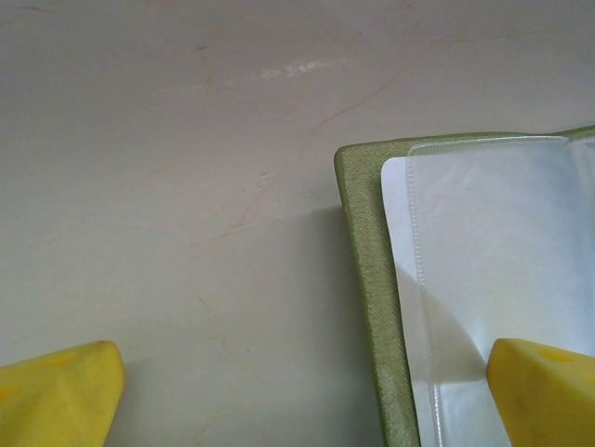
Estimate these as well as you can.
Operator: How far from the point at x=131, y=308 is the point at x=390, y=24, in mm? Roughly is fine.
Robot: Somewhere around 124 millimeters.
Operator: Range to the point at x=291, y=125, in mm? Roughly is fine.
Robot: I'd say 117 millimeters.
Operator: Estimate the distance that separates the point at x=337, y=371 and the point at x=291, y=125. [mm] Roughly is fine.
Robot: 77 millimeters or so.
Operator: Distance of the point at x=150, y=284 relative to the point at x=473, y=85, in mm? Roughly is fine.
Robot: Around 124 millimeters, point to point.
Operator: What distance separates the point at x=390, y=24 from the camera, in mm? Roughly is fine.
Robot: Roughly 123 millimeters from the viewpoint.
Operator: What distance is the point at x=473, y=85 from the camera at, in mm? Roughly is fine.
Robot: I'd estimate 124 millimeters.
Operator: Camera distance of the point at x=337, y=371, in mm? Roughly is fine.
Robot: Roughly 111 millimeters.
